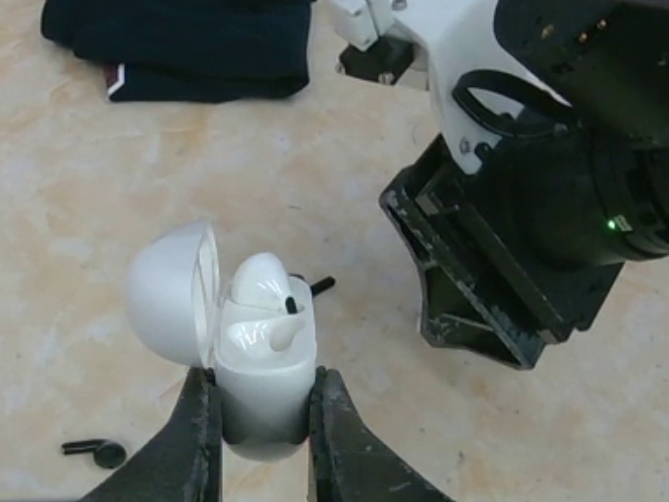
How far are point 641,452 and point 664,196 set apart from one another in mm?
189

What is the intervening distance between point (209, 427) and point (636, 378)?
0.338 m

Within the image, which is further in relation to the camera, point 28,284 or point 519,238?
point 28,284

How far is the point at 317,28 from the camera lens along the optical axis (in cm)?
51.9

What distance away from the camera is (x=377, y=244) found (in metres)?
0.415

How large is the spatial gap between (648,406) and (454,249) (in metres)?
0.176

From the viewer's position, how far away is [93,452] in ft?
1.042

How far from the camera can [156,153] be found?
433mm

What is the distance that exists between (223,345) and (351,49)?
0.172 meters

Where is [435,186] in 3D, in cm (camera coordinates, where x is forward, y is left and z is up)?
(26.3, -3.7, 2.4)

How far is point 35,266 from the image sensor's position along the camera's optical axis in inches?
14.76

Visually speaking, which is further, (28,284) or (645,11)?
(28,284)

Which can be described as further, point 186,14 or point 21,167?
point 186,14

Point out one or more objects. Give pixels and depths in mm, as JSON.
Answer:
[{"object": "white charging case", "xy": [265, 404], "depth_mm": 125}, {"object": "lid", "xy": [170, 299], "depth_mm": 127}, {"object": "black earbud", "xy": [95, 448], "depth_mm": 315}]

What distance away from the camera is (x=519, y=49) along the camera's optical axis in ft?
0.612

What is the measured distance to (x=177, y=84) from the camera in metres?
0.453

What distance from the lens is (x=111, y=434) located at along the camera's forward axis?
12.88 inches

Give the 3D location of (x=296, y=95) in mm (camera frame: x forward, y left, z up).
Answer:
(477, 27, 106)
